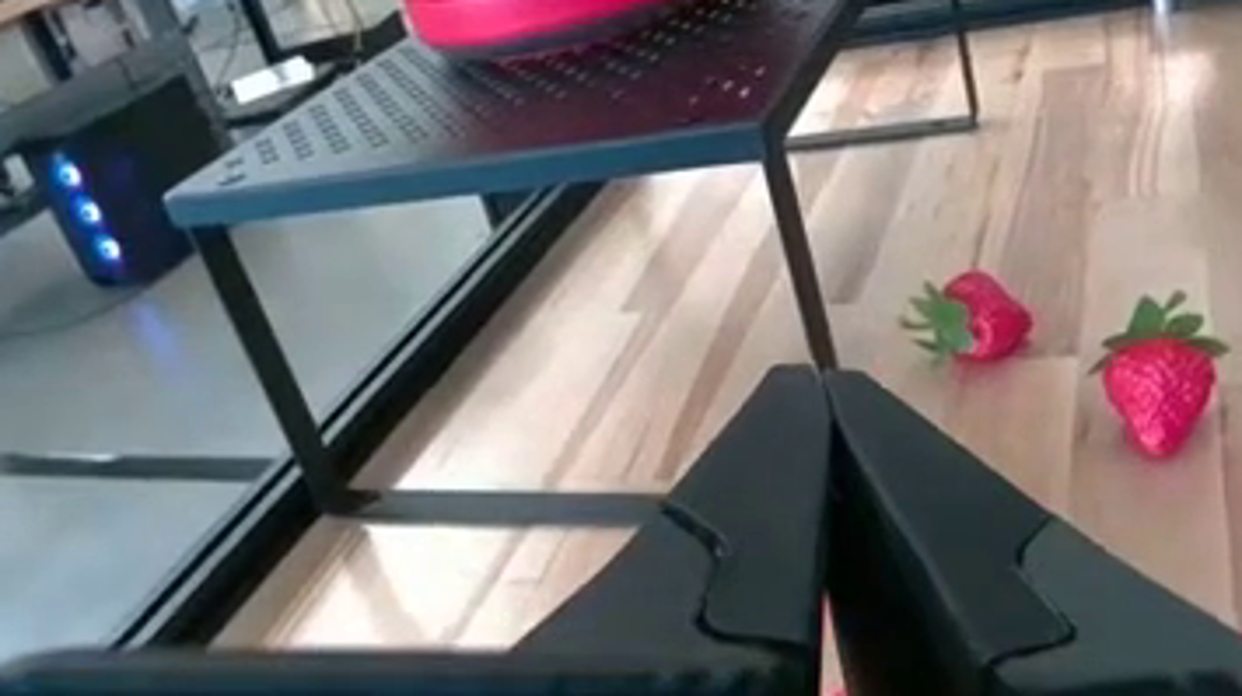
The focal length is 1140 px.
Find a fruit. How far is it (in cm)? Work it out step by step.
Pixel: (1159, 375)
Edges: (1119, 337), (1205, 408)
Apparent span = √((1205 − 1119)² + (408 − 337)²) = 112 px
Real span ≈ 3.3 cm
Distance = focal length × real span ÷ apparent span = 1140 × 3.3 ÷ 112 = 33.6 cm
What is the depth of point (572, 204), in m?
0.658
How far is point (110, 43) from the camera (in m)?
3.651
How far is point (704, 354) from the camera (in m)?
0.480
